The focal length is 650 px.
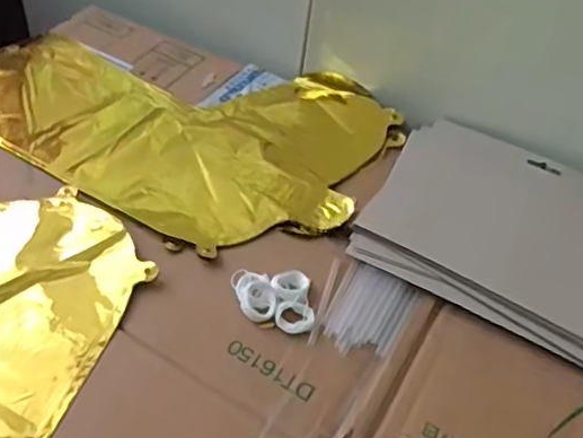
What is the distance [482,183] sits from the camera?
2.385 ft

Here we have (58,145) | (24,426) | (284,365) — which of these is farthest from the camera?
(58,145)

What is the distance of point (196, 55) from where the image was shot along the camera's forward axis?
2.222ft

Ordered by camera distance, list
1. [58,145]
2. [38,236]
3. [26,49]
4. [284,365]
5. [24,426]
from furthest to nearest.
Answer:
[26,49]
[58,145]
[38,236]
[284,365]
[24,426]

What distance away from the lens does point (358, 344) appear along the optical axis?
1.486 feet

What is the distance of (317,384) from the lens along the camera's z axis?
0.43 m

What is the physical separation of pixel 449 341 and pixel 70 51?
48.1 cm

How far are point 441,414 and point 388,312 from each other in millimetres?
79

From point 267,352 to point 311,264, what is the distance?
8.4cm

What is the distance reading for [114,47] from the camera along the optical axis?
0.68 metres

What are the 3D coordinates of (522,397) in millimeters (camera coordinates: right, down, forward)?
(147, 116, 445)

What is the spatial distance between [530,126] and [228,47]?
1.896ft

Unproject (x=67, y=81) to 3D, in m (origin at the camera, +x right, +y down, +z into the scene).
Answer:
(-0.226, -0.139, 0.632)

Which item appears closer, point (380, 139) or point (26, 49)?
point (380, 139)

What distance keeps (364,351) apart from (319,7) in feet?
1.40

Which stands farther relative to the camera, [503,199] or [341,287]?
[503,199]

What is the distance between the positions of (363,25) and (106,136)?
1.082 feet

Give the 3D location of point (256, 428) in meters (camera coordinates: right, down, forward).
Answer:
(-0.022, 0.131, 0.403)

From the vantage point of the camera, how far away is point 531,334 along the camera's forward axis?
0.48 metres

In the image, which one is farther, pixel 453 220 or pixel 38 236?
pixel 453 220

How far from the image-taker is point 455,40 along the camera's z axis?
753 millimetres

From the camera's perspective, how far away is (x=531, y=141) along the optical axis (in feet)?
2.40

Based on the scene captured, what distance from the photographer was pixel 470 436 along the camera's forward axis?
423 millimetres
